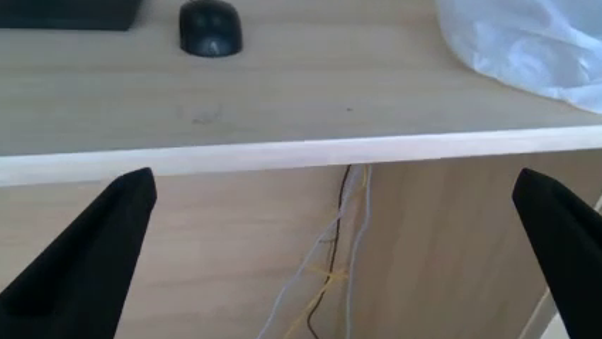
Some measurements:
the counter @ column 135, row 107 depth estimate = 293 millimetres
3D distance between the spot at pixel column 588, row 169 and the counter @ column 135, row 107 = 374 millimetres
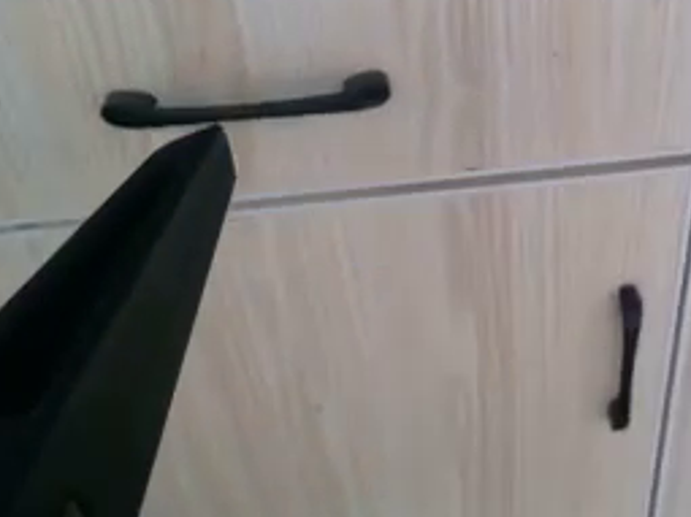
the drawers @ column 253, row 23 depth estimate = 428 millimetres
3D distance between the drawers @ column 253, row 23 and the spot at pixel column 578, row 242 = 247 millimetres
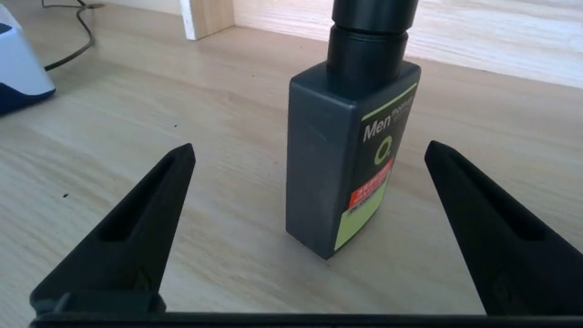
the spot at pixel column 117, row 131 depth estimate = 260 millimetres
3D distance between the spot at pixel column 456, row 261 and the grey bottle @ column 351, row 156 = 104 millimetres
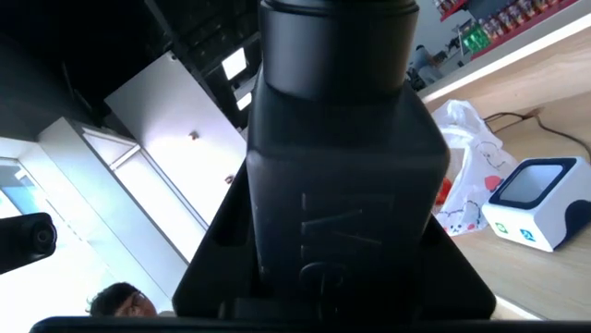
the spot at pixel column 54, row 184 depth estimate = 2882 millimetres
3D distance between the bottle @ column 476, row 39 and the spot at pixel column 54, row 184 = 3801 millimetres
